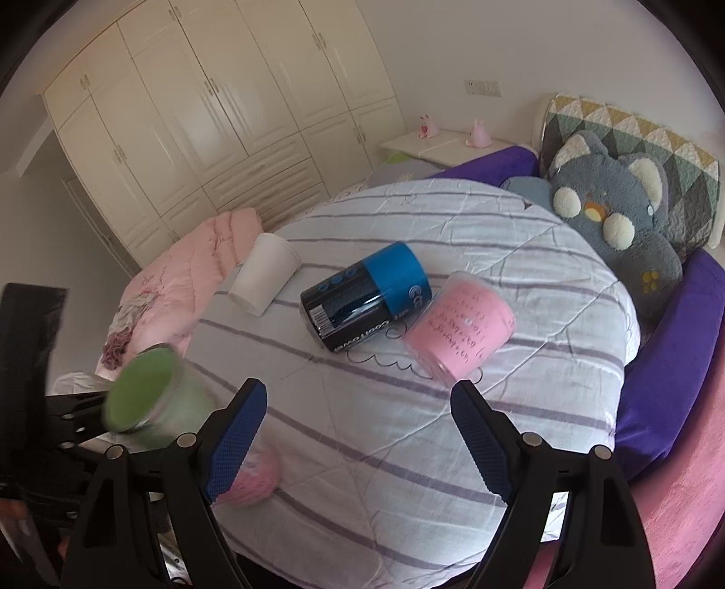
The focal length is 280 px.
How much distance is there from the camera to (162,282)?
106.3 centimetres

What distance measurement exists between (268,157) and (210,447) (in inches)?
80.79

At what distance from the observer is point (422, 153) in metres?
1.26

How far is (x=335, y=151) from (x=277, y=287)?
1.87 metres

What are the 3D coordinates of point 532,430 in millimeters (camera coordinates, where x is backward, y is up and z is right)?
(-156, -84, 123)

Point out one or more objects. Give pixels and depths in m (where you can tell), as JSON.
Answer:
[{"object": "green cup", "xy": [144, 399], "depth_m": 0.108}, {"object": "purple cushion", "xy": [670, 349]}, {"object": "pink quilt", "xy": [194, 267], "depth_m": 1.022}, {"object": "striped white cloth", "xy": [408, 363], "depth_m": 0.234}, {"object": "grey plush toy", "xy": [616, 227]}]

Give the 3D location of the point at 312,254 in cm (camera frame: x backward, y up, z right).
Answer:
(-40.6, 8.4, -6.6)

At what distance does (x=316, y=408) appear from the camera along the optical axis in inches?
9.10

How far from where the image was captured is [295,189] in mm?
1902

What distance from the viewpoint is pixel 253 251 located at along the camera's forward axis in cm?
34.6

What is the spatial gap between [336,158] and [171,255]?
4.399 ft

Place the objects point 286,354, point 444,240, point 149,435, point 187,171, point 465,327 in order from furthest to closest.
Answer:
point 187,171, point 444,240, point 286,354, point 465,327, point 149,435

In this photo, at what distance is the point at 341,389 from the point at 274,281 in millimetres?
175

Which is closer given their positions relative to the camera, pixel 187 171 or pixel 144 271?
pixel 144 271

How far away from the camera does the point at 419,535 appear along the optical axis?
13.6 centimetres

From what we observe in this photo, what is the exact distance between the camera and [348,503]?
0.544 feet

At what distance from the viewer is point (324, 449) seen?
0.663 feet
